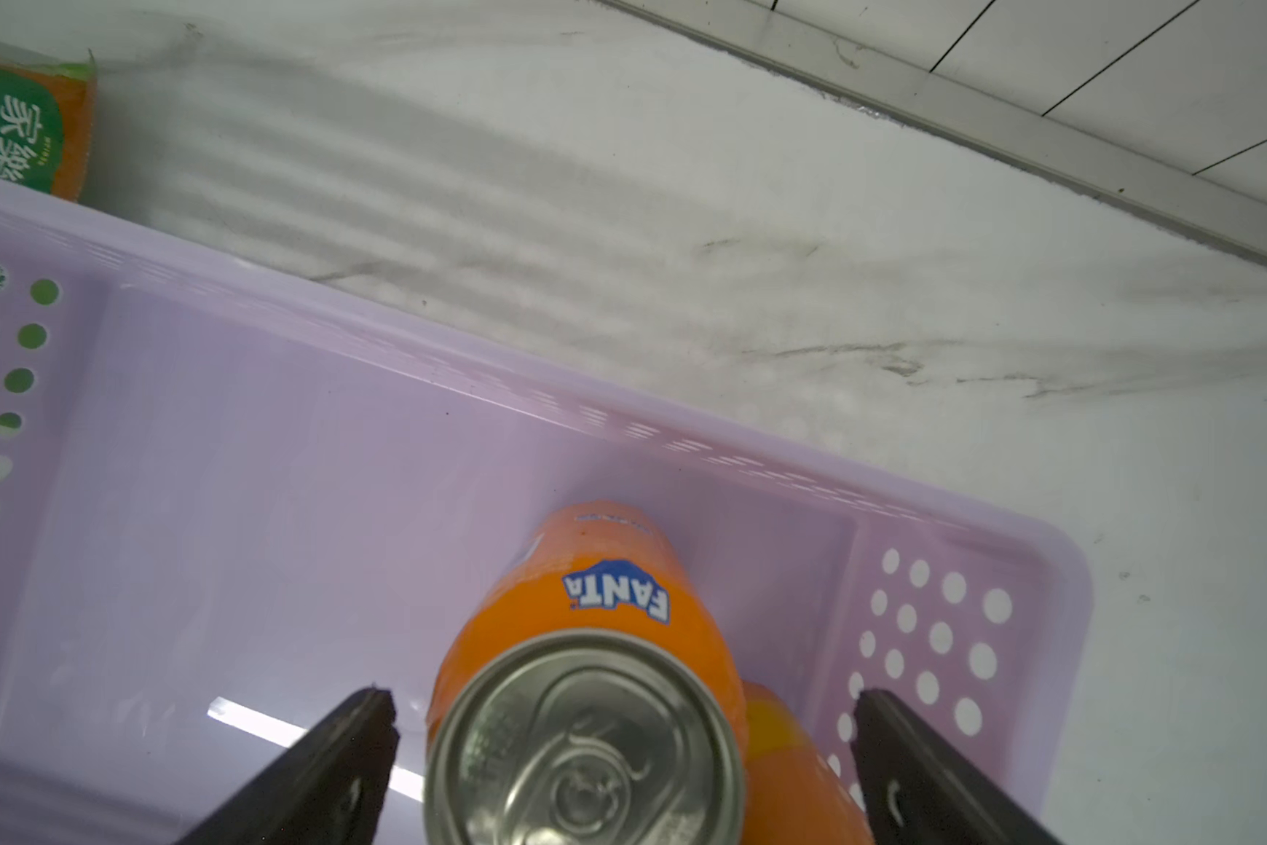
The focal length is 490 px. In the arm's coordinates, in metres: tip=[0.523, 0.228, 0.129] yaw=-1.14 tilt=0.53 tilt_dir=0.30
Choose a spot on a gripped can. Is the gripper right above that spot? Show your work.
Gripped can: pixel (587, 705)
Spot straight below the gripper: (629, 716)
Offset right in the picture ~ -0.009 m
Offset up in the picture ~ 0.007 m
Picture right, in the arm's axes = (cos(yaw), sin(yaw)) = (cos(-1.14), sin(-1.14)) = (0.418, -0.909)
Picture up, in the arm's axes = (-sin(yaw), cos(yaw)) = (0.909, 0.418)
Move = offset right * picture right + offset up * picture up = -0.009 * (0.418, -0.909) + 0.007 * (0.909, 0.418) = (0.003, 0.011) m
Target = tip + move = (0.523, 0.228) + (0.003, 0.011) = (0.526, 0.239) m
Distance to move = sqrt(0.003**2 + 0.011**2) = 0.011 m
Lined up (within 0.02 m)? 0.011 < 0.02, so yes
